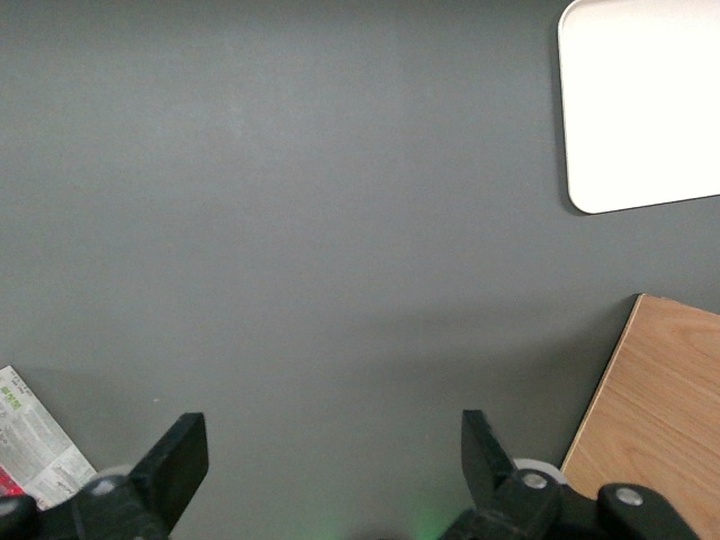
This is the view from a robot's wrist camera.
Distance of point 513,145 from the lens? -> It's 565 millimetres away.
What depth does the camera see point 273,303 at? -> Somewhere near 593 millimetres.
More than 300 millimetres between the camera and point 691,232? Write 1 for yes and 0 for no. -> 1
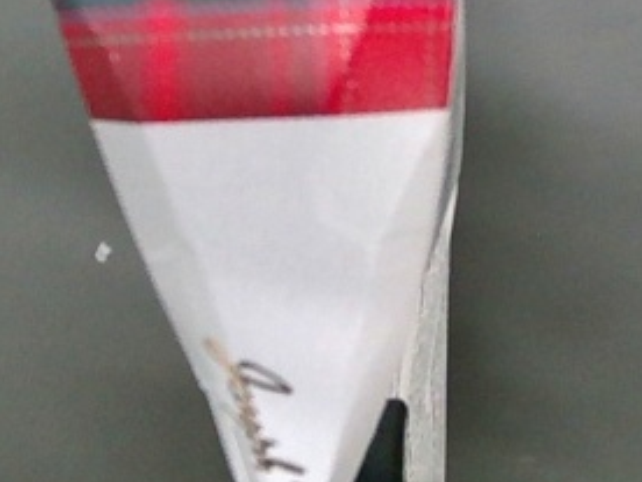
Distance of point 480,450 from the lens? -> It's 249 millimetres away.
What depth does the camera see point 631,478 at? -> Somewhere near 246 millimetres.
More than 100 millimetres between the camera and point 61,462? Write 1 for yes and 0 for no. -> 1
